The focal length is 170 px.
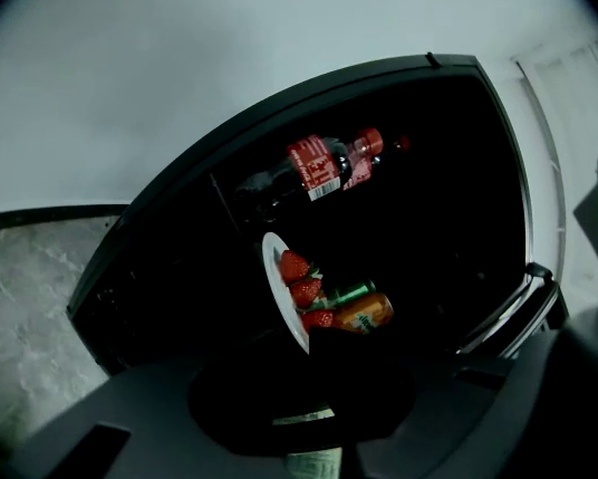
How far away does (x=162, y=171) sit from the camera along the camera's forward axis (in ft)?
0.392

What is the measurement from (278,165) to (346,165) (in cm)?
5.8

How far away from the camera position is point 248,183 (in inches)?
5.33

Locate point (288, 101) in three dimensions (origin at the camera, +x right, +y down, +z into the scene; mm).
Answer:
(-7, -109, 110)

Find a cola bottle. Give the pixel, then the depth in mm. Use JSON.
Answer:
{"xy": [325, 162], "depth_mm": 126}

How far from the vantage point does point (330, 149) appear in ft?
0.416

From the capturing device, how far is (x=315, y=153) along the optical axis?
0.124 metres

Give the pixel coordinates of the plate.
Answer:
[282,296]

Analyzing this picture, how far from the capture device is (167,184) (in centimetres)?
12.1

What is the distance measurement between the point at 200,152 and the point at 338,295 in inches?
11.16

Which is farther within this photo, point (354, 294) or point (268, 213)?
point (354, 294)

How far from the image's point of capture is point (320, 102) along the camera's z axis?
11.1cm

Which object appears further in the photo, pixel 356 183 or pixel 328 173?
pixel 356 183

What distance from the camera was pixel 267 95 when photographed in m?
0.110

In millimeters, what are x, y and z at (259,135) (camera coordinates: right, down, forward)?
(-30, -80, 116)

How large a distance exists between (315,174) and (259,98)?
78 mm

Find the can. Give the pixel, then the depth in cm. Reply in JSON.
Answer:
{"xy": [364, 313], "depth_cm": 22.7}

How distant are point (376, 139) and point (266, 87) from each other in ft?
0.353

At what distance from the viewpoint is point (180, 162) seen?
0.118 metres
